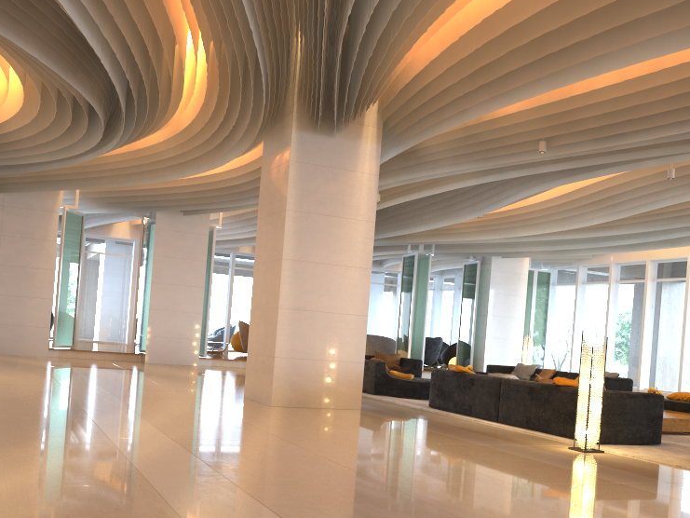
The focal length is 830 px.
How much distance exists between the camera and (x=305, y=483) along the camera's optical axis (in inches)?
201

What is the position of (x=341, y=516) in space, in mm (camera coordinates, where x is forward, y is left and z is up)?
(4239, 21, -1351)

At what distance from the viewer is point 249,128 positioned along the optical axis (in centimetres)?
1191

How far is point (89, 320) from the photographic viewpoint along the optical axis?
26162 millimetres

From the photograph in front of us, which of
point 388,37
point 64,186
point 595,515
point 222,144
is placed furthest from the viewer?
point 64,186

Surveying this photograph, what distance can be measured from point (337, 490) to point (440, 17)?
5081 mm

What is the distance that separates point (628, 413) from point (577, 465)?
2.06 meters

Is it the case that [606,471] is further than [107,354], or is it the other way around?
[107,354]

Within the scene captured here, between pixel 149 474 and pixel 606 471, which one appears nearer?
pixel 149 474

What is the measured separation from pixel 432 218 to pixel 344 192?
24.5ft

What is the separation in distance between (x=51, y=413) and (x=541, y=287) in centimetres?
1839

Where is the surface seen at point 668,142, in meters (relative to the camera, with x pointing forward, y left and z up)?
(10.18, -3.97, 1.43)

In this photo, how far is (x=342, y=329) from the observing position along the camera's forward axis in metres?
10.8

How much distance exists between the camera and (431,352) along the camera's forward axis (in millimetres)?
25938

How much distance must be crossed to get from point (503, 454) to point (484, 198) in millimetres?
8825

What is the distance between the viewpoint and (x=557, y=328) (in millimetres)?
24143

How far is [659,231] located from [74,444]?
46.5 ft

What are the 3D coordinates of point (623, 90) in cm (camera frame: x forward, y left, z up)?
(918, -306, 184)

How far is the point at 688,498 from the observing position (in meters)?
5.55

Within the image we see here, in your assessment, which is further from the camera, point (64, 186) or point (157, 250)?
point (157, 250)

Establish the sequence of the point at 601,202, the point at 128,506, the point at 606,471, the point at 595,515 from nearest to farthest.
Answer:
the point at 128,506 < the point at 595,515 < the point at 606,471 < the point at 601,202

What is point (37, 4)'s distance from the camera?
8191mm

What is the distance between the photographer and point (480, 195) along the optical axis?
1535cm
